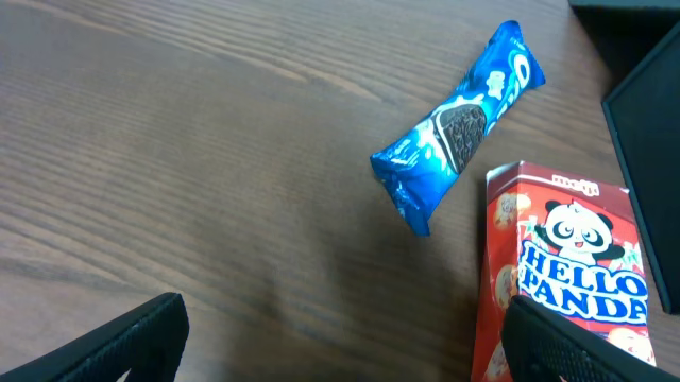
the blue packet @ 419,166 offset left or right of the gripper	Right 1.6 inches
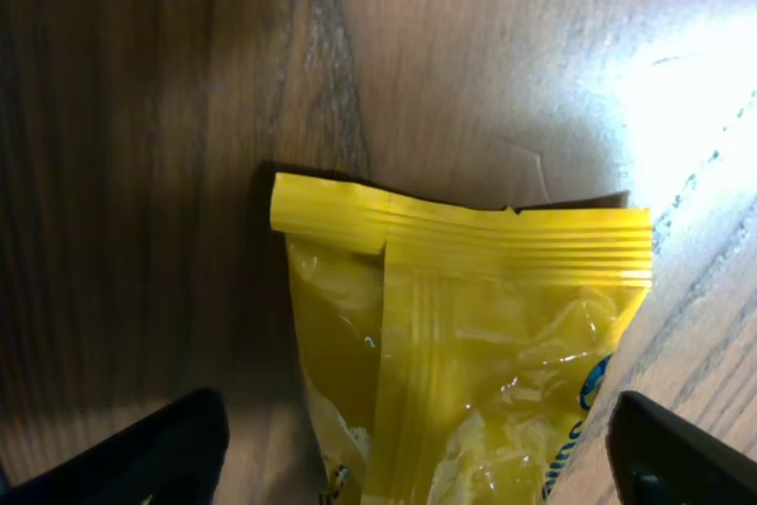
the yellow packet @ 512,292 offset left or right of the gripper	Right 0.7 inches
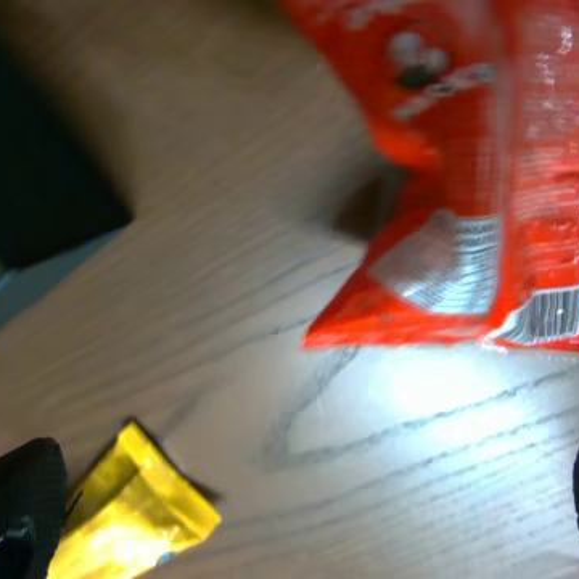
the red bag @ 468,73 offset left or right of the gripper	Right 1.6 inches
